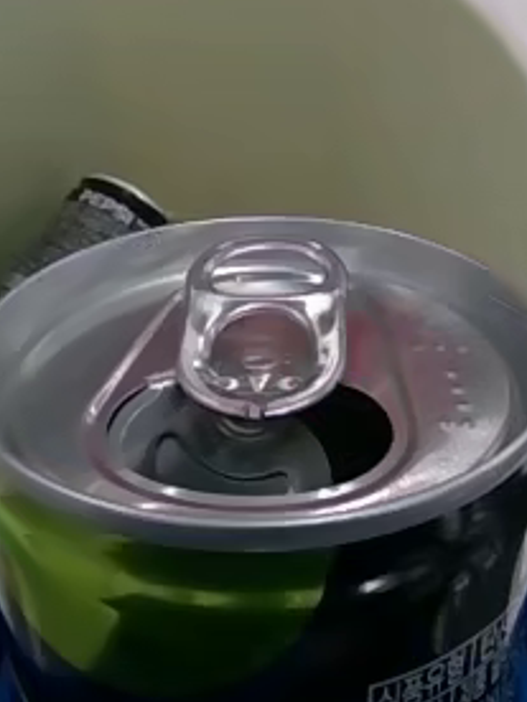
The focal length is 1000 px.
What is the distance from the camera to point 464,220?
1.042 ft

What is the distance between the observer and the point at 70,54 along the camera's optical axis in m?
0.335

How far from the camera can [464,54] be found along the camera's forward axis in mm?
302

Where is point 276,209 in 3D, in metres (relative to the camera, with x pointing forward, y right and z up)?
(0.399, 0.005, 0.057)

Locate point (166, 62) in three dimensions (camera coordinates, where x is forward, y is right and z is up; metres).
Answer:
(0.351, -0.035, 0.104)

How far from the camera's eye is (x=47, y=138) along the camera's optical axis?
361 mm

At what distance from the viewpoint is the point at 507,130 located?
294 mm

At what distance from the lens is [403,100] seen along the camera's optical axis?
0.328m

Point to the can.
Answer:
(266, 555)

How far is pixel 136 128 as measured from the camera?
14.89 inches

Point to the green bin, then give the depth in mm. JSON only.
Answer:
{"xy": [439, 72], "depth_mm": 312}

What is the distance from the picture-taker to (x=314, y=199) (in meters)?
0.383
